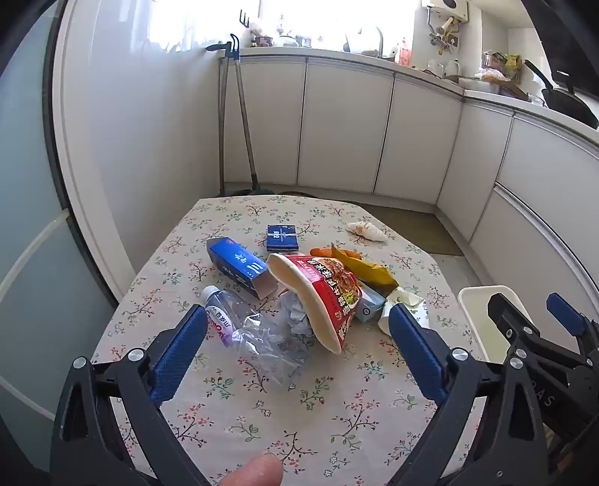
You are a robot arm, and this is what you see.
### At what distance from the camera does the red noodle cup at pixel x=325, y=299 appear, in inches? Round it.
10 inches

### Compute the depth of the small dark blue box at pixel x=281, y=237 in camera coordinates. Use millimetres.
419 millimetres

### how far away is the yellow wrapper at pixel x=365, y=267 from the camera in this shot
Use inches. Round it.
14 inches

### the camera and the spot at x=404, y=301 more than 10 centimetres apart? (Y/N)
Y

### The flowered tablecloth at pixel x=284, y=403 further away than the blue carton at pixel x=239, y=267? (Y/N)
N

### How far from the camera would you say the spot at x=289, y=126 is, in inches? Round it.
38 inches

